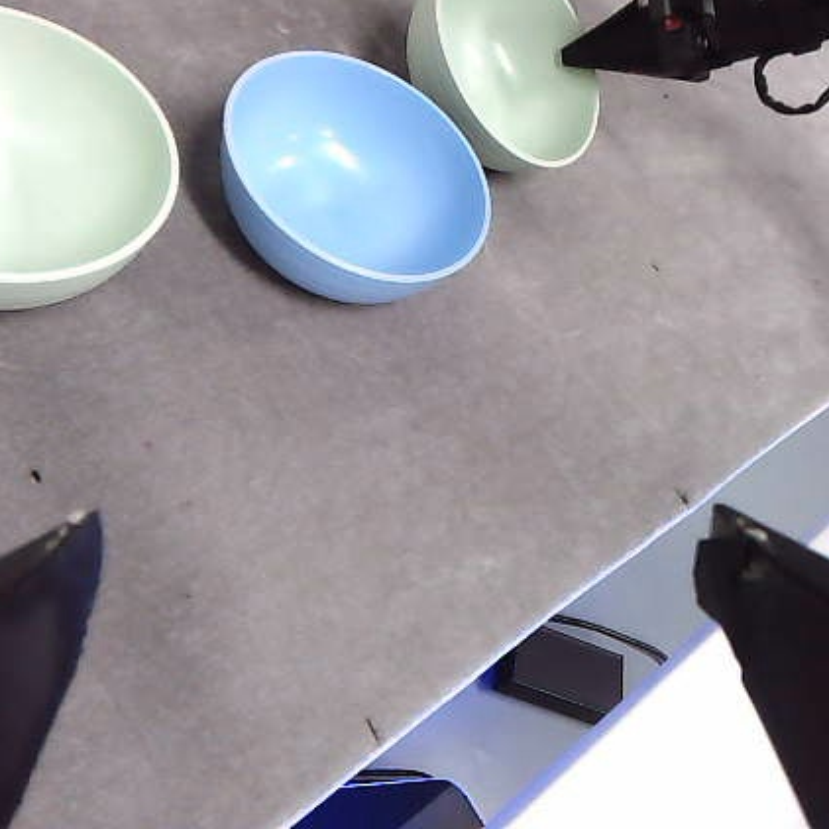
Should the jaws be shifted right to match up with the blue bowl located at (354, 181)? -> No.
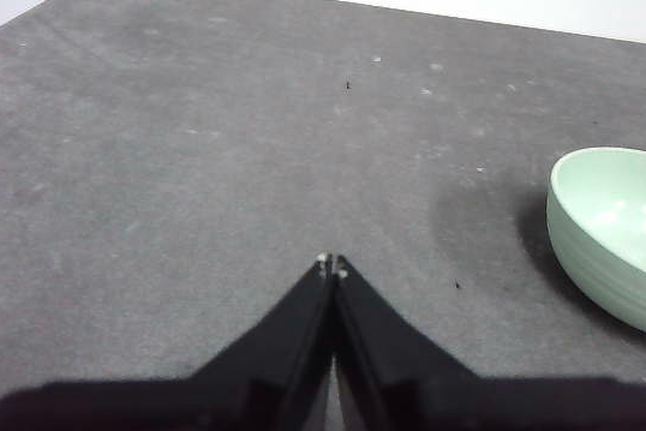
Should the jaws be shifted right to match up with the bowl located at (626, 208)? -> Yes.
